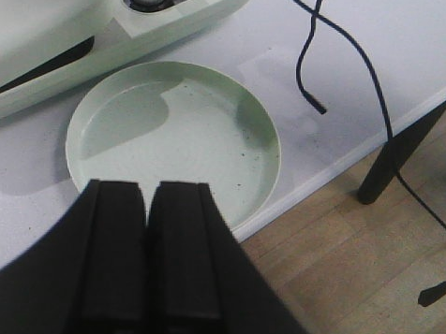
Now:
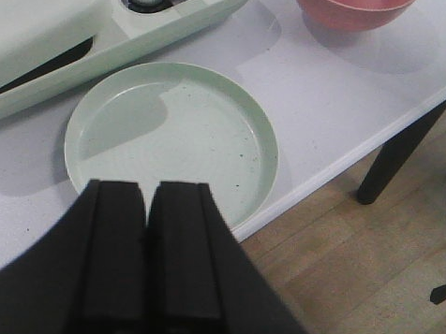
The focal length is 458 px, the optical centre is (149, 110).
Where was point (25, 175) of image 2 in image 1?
[26, 174]
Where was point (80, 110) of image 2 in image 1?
[81, 109]
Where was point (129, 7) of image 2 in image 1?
[131, 6]
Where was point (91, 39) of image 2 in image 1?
[92, 38]
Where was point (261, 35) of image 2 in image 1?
[263, 34]
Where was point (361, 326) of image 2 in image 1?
[361, 325]
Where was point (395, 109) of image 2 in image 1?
[397, 109]
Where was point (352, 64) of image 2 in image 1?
[354, 63]
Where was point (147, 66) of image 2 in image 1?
[148, 66]
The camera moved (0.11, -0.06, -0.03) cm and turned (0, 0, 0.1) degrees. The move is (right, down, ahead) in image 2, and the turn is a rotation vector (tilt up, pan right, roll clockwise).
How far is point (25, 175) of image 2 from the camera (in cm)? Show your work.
Match in image 1: (26, 174)
Lens distortion: small
Without the rotation = (26, 174) rotated by (0, 0, -0.1) degrees = (26, 174)
Disparity in x = 26 - 25 = 1 px, too small to triangulate
Estimated depth ≈ 39.9 cm
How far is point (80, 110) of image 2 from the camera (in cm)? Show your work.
Match in image 1: (81, 109)
Lens distortion: small
Without the rotation = (81, 109) rotated by (0, 0, -0.1) degrees = (81, 109)
Disparity in x = 81 - 80 = 1 px, too small to triangulate
Estimated depth ≈ 41.9 cm
